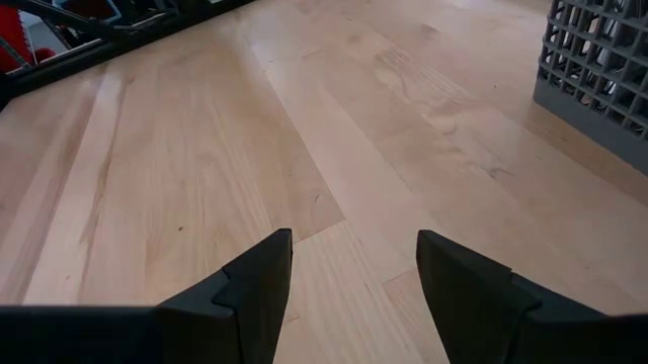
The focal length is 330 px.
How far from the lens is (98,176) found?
322 mm

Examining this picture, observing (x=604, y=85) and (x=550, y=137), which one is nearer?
(x=604, y=85)

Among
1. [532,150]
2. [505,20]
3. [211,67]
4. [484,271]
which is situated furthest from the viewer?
[211,67]

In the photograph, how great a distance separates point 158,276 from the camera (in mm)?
217

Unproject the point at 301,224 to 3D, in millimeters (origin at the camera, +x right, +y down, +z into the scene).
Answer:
(-16, 27, 216)

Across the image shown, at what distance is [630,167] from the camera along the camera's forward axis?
18.3cm

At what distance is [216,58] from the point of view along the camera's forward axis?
17.91 inches

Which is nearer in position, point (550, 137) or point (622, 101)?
point (622, 101)

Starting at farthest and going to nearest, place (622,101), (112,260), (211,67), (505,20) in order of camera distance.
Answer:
1. (211,67)
2. (505,20)
3. (112,260)
4. (622,101)

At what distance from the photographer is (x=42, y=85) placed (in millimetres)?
575

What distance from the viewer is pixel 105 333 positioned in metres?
0.034

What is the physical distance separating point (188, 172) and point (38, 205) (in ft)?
0.529

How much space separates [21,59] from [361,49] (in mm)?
1557

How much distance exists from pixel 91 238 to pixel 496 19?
1.407 ft

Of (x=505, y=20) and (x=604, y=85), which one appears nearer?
(x=604, y=85)

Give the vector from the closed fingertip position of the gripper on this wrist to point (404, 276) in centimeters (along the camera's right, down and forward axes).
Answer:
(3.2, 3.1, 6.5)

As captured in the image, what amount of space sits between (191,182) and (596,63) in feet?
0.951

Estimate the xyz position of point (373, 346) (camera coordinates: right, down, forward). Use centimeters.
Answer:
(2.3, 7.8, 15.5)

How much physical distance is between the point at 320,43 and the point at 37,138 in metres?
0.388

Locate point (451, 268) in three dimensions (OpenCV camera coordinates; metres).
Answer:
(0.031, 0.021, 0.082)

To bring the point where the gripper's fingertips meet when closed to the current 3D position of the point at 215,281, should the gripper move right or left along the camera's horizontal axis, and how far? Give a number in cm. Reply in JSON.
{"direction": "left", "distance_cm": 3.3}

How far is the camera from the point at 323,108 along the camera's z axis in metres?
0.302

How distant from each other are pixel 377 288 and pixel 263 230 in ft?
0.286

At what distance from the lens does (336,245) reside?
0.198 m

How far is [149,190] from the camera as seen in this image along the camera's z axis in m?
0.283

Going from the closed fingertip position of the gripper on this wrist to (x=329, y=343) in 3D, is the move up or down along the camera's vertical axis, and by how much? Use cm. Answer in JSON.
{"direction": "down", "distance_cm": 6.1}

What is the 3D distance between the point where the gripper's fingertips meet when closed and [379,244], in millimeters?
87
